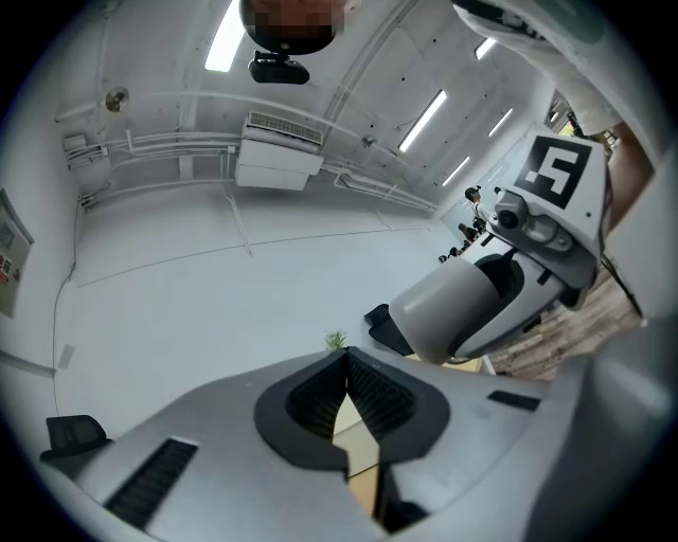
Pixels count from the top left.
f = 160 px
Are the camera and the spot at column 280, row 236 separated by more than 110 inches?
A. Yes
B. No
B.
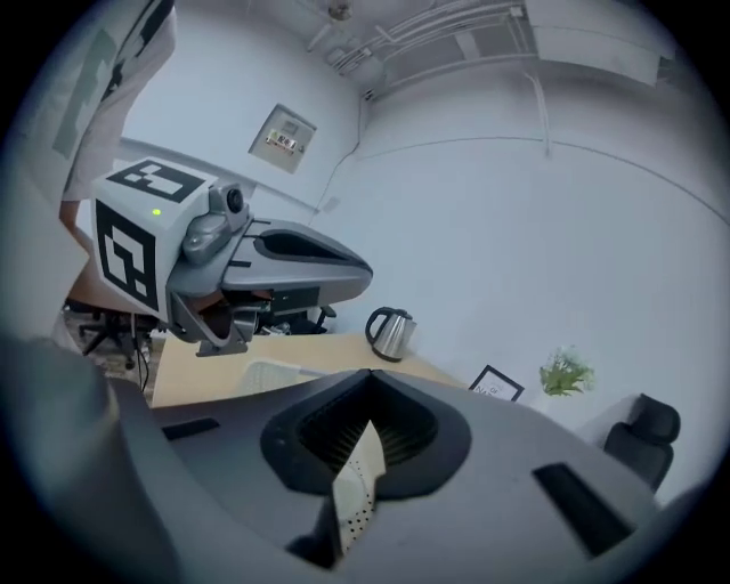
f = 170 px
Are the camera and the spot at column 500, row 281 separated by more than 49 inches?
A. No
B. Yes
A.
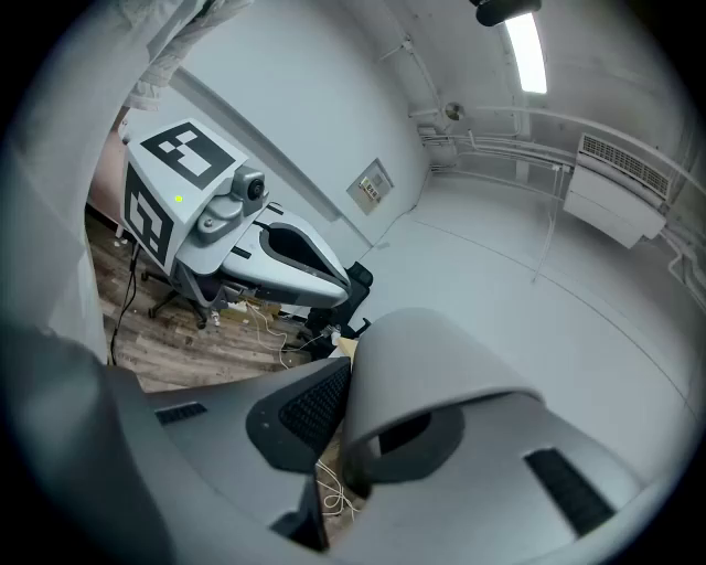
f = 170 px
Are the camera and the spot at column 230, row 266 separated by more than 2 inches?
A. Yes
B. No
A.
